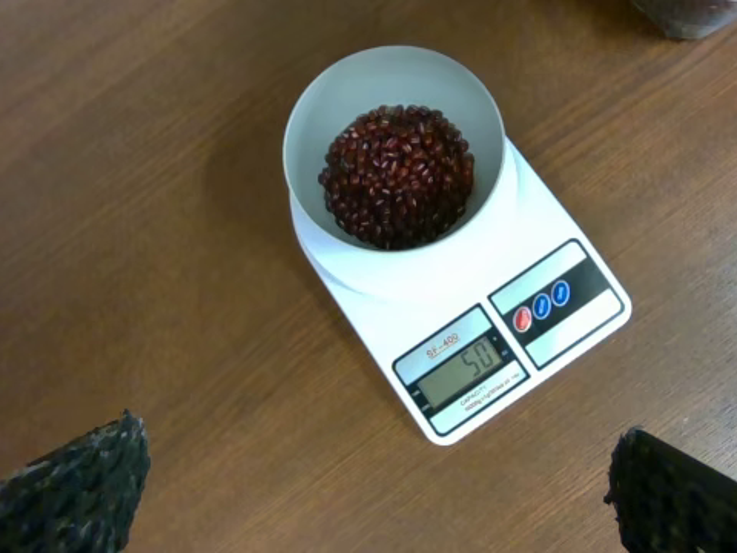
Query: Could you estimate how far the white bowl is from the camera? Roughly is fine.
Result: 30 centimetres
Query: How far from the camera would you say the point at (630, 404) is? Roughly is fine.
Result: 31 centimetres
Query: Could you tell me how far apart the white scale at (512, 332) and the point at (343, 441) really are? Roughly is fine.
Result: 13 centimetres
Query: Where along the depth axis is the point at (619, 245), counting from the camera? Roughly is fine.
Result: 33 centimetres
